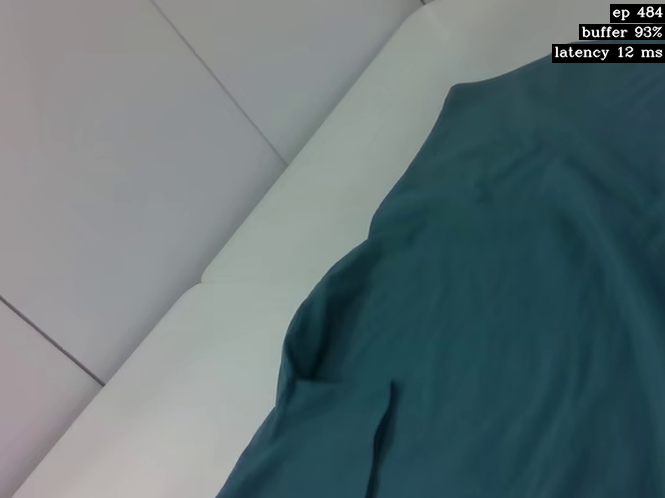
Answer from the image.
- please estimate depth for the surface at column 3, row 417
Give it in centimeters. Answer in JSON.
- {"result_cm": 75.6}
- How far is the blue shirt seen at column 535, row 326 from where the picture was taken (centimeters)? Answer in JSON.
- {"result_cm": 40.6}
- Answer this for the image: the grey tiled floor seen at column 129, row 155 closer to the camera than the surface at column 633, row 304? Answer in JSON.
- {"result": false}
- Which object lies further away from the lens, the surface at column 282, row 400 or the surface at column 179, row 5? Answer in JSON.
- {"result": "surface at column 179, row 5"}
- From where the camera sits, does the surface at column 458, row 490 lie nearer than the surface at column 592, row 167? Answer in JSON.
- {"result": true}
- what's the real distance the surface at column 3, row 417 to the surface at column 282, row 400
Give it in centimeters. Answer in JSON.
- {"result_cm": 42.3}
